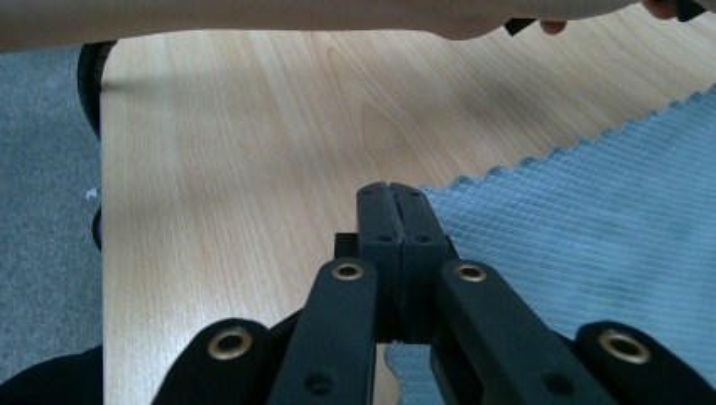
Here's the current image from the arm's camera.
From the camera's viewpoint, the farther of the spot at pixel (446, 46) and the spot at pixel (455, 129) is the spot at pixel (446, 46).
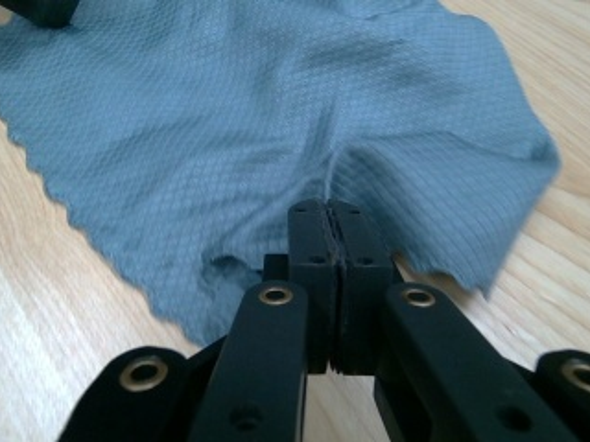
From the camera's viewpoint, the farther of the spot at pixel (288, 87) and the spot at pixel (113, 229) is the spot at pixel (288, 87).
